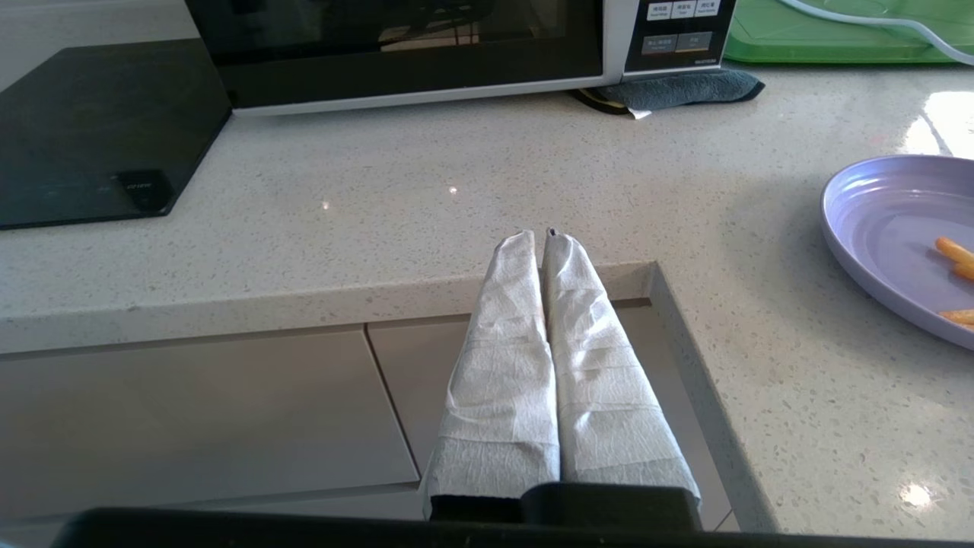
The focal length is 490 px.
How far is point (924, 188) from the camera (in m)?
0.372
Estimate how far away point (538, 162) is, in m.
0.444
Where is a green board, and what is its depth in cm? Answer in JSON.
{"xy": [779, 35], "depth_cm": 56.6}
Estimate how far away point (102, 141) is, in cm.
50.3
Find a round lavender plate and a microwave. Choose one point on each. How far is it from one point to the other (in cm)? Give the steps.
Round lavender plate: pixel (898, 200), depth ≈ 37.0 cm
Microwave: pixel (309, 55), depth ≈ 44.3 cm
Offset across the image ≈ 49.8 cm
Depth offset = 44.3 − 37.0 = 7.3 cm
Distance = √(offset across the image² + depth offset²) = √(49.8² + 7.3²) = 50.3 cm
